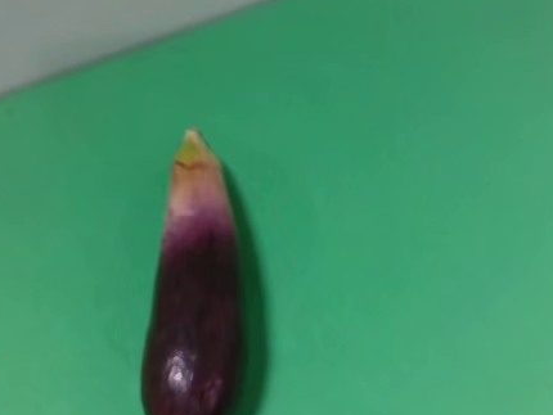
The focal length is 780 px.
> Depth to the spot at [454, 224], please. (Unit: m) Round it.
0.33 meters
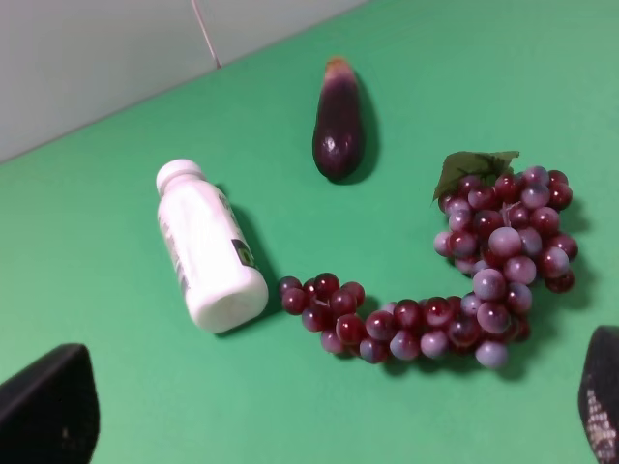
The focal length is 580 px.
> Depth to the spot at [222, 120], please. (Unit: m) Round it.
0.55 meters
